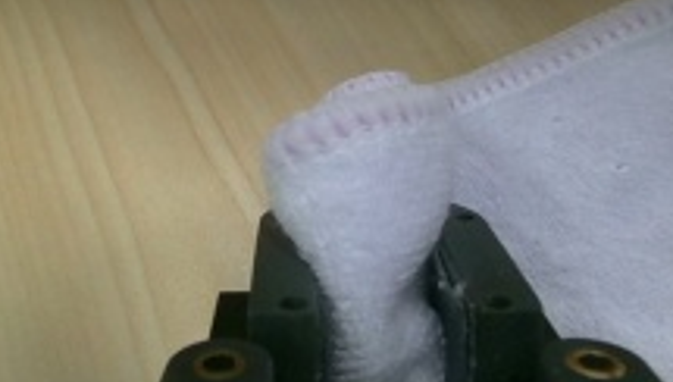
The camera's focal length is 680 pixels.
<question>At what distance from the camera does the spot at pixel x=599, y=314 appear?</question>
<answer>Looks like 9.5cm.</answer>
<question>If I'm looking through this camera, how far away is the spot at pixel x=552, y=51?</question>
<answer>Somewhere near 12.5cm.</answer>
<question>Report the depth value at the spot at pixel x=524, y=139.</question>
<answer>About 11.5cm from the camera.</answer>
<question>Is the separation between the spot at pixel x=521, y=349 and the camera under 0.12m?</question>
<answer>Yes</answer>
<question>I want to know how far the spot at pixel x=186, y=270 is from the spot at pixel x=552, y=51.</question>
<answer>I'd say 7.8cm.</answer>
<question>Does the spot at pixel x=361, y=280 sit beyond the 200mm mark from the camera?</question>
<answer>No</answer>
